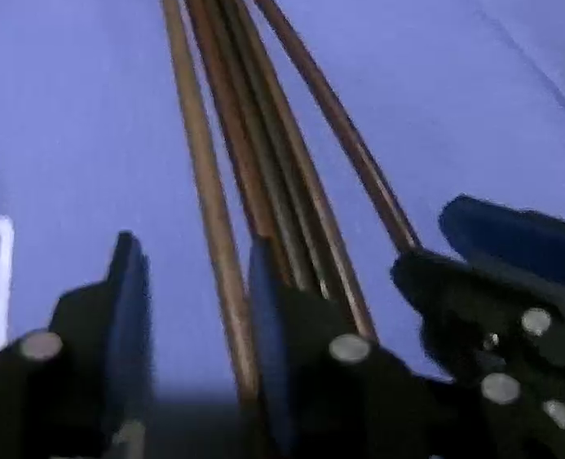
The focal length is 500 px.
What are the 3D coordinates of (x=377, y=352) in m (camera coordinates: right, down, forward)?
(0.017, 0.022, 0.086)

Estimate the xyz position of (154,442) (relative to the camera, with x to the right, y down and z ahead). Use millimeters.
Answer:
(-29, 53, 113)

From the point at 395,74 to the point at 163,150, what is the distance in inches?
3.80

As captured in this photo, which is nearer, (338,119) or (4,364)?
(4,364)

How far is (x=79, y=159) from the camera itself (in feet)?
0.44

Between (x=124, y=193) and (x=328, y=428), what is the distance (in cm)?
8.8

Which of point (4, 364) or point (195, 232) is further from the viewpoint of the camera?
point (195, 232)

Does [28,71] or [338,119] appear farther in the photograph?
[338,119]

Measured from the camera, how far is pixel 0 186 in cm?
12.2

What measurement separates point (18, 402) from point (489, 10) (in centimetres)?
25.6

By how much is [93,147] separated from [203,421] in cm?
8.2

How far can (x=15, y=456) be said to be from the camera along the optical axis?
5.5 cm

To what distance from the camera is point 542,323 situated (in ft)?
0.35

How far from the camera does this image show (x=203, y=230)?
0.451 ft

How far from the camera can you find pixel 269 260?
11.7 centimetres

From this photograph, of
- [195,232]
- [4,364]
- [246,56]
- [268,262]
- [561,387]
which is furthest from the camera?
[246,56]

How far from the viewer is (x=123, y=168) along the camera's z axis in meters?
0.14

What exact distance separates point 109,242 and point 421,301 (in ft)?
0.29

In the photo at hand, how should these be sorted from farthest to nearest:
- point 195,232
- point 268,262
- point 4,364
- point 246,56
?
point 246,56
point 195,232
point 268,262
point 4,364

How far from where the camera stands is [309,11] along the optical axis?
0.19 m

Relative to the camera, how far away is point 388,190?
6.23 inches

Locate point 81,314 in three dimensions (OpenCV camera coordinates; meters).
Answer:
(-0.037, 0.017, 0.088)

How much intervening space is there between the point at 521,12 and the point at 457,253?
0.531 ft
